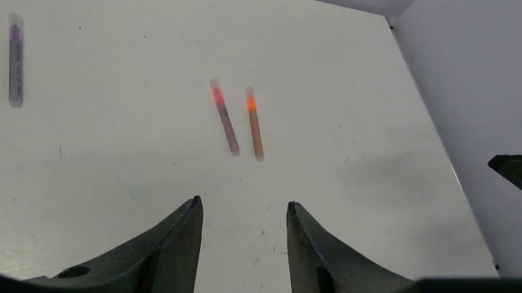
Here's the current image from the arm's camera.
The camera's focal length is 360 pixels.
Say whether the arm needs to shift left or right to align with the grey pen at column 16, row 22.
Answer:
left
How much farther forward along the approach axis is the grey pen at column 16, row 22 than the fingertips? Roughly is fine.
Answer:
roughly 12 in
